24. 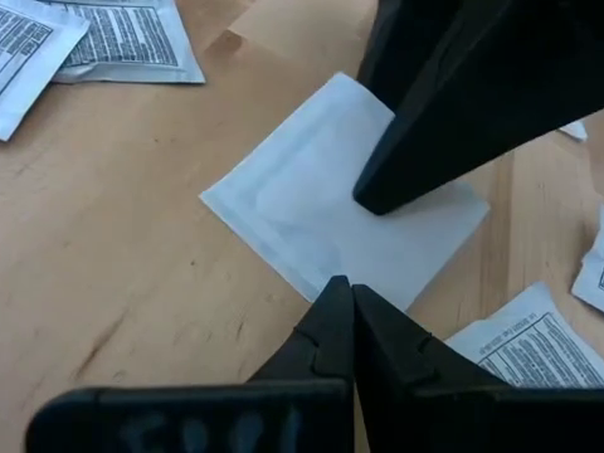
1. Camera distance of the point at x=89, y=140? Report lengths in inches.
about 4.5 inches
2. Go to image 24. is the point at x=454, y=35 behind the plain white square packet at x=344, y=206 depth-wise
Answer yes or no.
no
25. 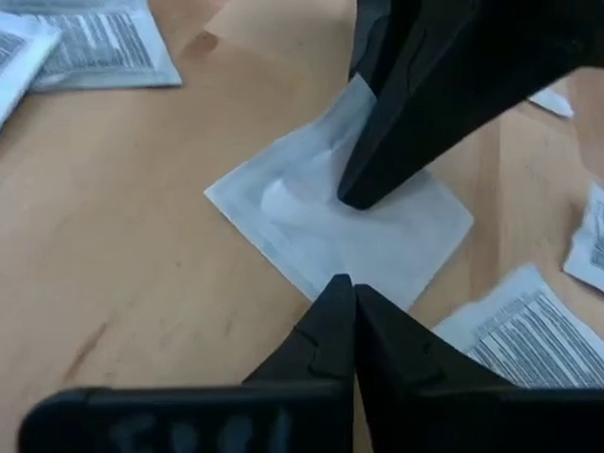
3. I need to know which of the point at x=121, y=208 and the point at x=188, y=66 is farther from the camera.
the point at x=188, y=66
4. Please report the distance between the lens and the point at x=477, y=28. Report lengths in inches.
about 3.6 inches
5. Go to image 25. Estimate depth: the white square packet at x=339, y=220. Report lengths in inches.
about 4.9 inches
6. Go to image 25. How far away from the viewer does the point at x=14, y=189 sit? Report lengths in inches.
about 4.1 inches
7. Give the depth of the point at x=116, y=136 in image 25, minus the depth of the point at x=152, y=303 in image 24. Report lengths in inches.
0.8 inches
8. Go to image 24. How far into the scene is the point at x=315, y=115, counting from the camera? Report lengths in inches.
about 5.3 inches
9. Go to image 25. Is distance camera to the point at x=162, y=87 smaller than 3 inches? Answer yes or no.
no
